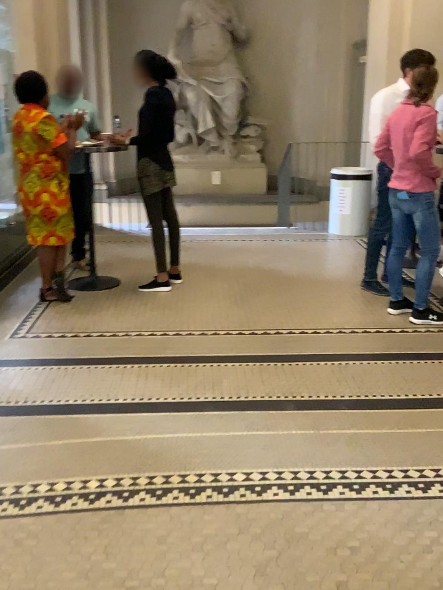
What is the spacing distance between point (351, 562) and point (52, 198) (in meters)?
3.22

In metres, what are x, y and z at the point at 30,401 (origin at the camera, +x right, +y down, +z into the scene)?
(-0.93, 0.52, 3.22)

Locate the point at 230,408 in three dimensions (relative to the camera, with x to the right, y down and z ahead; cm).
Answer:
(4, 54, 315)

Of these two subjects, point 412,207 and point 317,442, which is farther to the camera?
point 412,207

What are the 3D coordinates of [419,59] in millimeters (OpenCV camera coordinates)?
(1246, -1484, 4078)

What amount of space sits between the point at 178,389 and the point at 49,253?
185 centimetres

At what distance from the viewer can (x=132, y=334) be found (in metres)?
4.16

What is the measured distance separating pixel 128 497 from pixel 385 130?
9.58 ft

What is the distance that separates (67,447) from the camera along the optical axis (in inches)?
110

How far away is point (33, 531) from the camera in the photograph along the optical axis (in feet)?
7.47

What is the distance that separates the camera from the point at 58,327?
4274 millimetres

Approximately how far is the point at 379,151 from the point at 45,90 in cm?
231

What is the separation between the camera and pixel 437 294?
4931mm

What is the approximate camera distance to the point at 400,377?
347 cm

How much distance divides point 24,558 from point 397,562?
1.19 metres

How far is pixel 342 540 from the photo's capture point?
2.24m

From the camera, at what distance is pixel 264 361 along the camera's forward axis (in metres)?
3.73

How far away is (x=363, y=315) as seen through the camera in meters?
4.48

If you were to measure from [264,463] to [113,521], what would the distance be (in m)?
0.65
